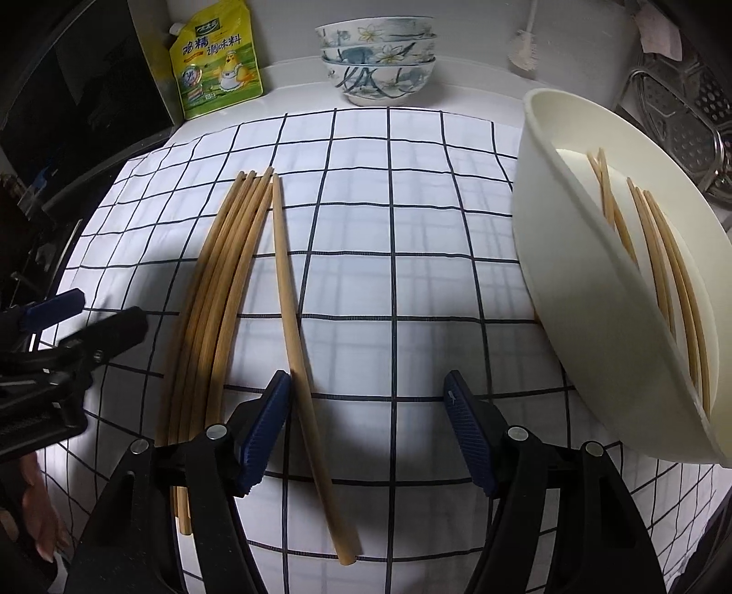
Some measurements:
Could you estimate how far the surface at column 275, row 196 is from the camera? Close to 7 inches.
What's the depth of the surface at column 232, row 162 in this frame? It's 8 inches away.
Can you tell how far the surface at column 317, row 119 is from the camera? Depth: 8 inches.
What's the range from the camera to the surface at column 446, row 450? The depth is 4 inches.
